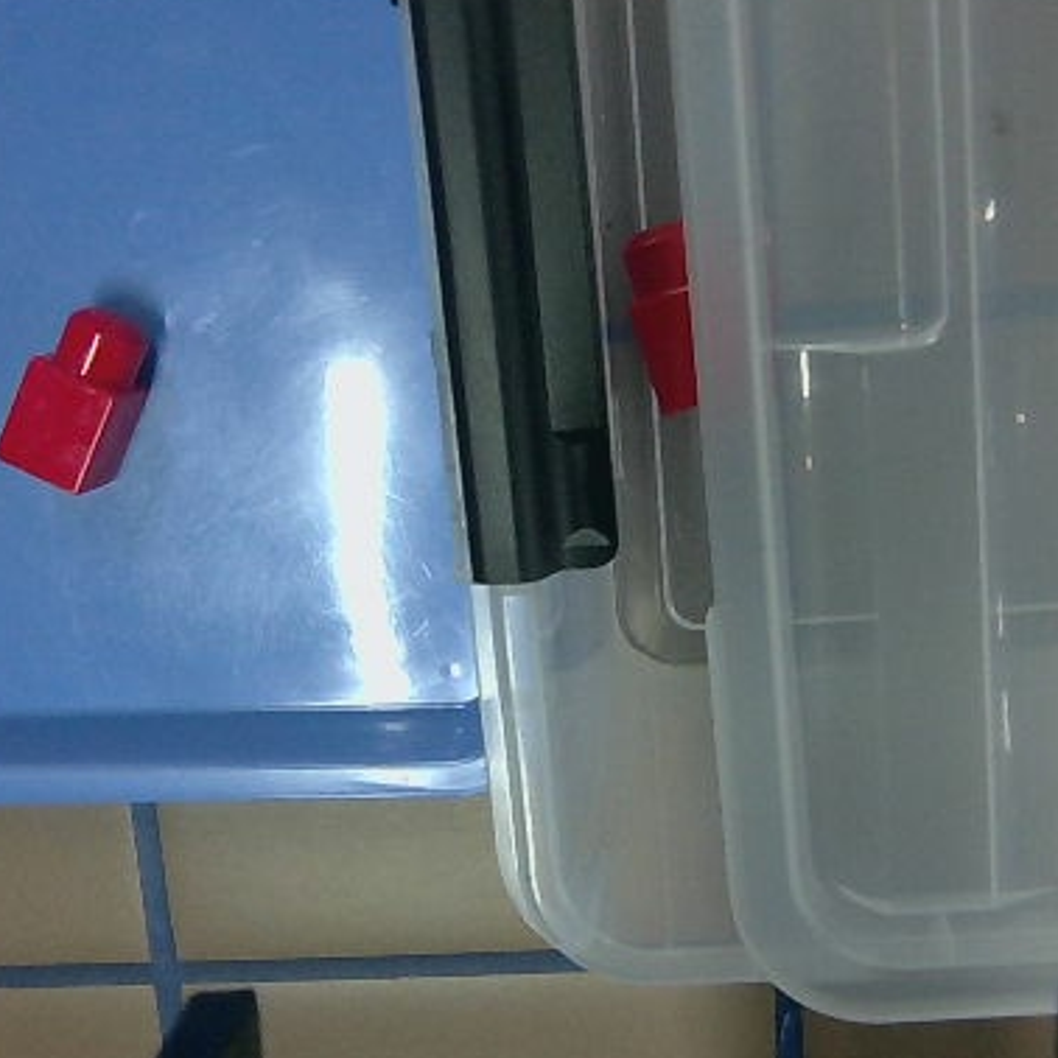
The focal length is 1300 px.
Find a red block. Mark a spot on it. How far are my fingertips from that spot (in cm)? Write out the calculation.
Where the fingertips would meet: at (651, 1011), depth: about 16.0 cm
Red block: at (79, 398), depth: about 42.3 cm
Ahead = object depth - fingertip depth = 42.3 - 16.0 = 26.3 cm
Right of the fingertips: about -16.6 cm
Down from the fingertips: about -10.5 cm
Total distance = sqrt(ahead^2 + right^2 + down^2) = sqrt(26.3^2 + (-16.6)^2 + (-10.5)^2) = 32.8 cm
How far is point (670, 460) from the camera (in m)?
0.443
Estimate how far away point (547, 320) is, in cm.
27.1
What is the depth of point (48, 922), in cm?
49.9
